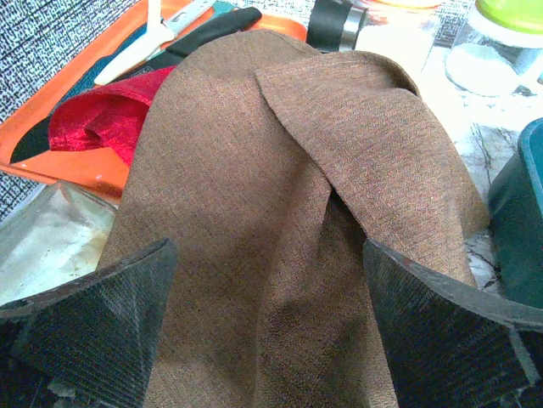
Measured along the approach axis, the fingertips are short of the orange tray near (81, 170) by 4.3 inches.
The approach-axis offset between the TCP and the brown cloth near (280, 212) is 1.6 inches.
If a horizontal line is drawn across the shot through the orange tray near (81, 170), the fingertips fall below it.
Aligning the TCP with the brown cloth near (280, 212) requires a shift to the right.
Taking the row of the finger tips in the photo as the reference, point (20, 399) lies below it.
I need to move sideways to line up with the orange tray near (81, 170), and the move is 5.8 inches left.
